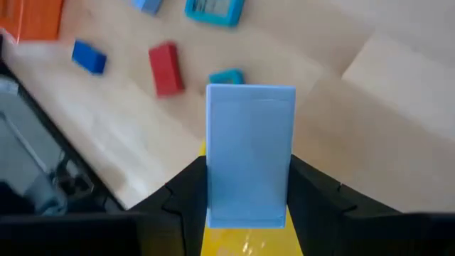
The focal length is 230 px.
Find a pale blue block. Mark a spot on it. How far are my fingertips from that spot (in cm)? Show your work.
Where the fingertips would meet: pixel (248, 165), depth ≈ 10.9 cm
Pale blue block: pixel (250, 109), depth ≈ 8.9 cm
Forward = object depth − fingertip depth = 8.9 − 10.9 = -2.0 cm
Right of the fingertips ≈ -0.1 cm
Down from the fingertips ≈ -2.5 cm
Straight-line distance = √(forward² + right² + down²) = √((-2.0)² + (-0.1)² + (-2.5)²) = 3.2 cm
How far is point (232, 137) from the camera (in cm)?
9.1
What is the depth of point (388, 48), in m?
0.18
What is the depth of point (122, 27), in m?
0.33
